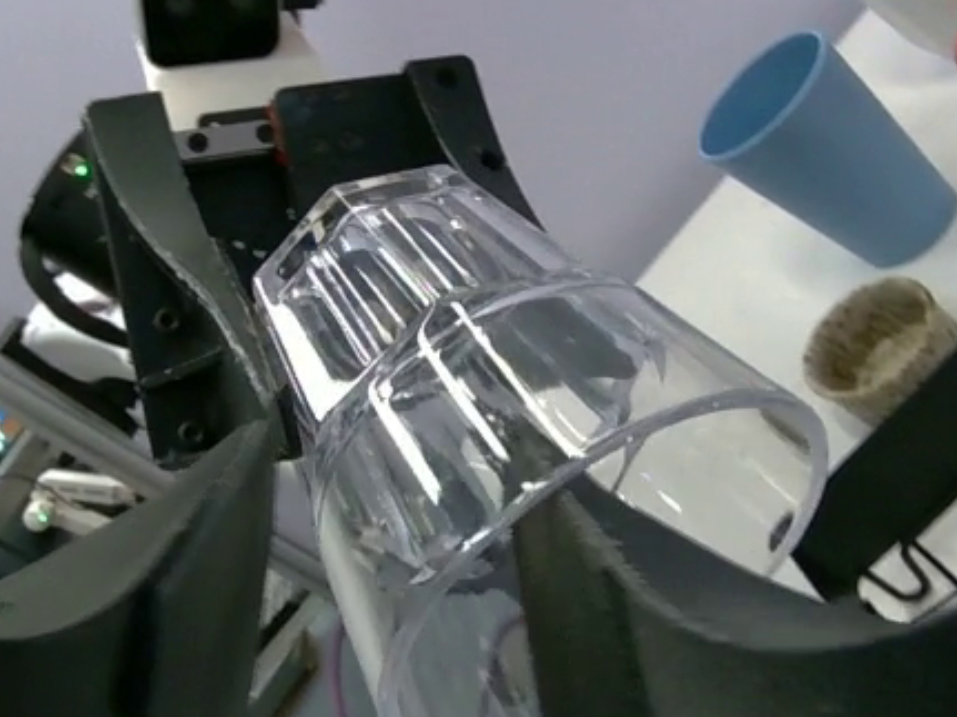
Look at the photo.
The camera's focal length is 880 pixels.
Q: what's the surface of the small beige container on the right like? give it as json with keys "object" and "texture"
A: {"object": "small beige container", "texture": "rough and mottled"}
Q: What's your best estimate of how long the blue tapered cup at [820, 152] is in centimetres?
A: Roughly 14.3 cm at its longest.
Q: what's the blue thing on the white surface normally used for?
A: holding drinks
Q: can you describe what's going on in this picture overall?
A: a clear, faceted tumbler is up close, tilted among black gripper parts, with another clear rim just below it. on the right, a blue cup and a small rough-looking beige container sit on a white surface. robot equipment and a plain pale purplish-grey wall fill the background.
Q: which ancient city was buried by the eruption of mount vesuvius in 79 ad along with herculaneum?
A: pompeii was buried by that eruption along with herculaneum.
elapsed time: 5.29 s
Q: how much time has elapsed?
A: 5.29 seconds have elapsed.
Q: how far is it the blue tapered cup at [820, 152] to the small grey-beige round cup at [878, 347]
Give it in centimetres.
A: Estimated: 10.8 cm.
